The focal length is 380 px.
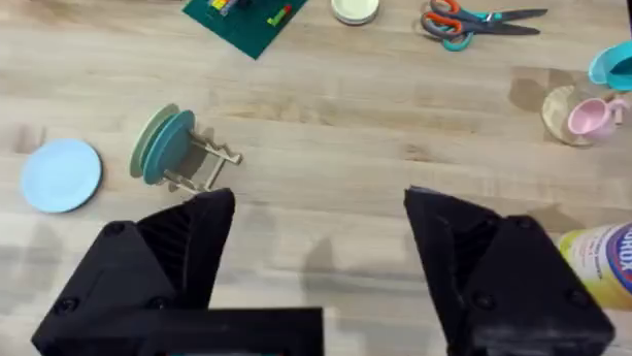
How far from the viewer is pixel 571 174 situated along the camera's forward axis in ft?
1.90

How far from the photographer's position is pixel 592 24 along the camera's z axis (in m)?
0.64

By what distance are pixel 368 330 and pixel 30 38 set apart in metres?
0.72

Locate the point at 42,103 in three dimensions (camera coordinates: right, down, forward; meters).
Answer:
(-0.437, -0.119, 0.601)

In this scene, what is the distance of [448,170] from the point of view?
0.58 m

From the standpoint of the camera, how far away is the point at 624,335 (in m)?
0.52

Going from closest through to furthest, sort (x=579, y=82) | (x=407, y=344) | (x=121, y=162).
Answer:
(x=407, y=344) → (x=121, y=162) → (x=579, y=82)

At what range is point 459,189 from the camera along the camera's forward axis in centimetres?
57.0

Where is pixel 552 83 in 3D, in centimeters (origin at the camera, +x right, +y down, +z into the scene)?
(38.8, -15.6, 61.5)

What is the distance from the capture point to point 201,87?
610mm

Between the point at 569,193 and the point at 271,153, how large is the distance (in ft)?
1.50

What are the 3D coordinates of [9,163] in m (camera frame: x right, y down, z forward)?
(-0.468, -0.022, 0.577)

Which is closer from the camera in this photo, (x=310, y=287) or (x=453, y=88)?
(x=310, y=287)

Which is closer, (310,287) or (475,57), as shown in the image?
(310,287)

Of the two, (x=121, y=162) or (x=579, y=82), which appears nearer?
(x=121, y=162)

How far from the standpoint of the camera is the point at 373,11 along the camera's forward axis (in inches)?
24.52

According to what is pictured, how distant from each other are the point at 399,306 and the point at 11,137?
64.1 cm

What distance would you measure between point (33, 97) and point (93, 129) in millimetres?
118

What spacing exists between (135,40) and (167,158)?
262 mm

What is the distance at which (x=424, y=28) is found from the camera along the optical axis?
618 millimetres

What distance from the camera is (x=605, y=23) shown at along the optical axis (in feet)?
2.12

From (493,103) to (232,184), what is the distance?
434 mm

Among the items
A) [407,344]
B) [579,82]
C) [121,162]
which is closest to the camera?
[407,344]
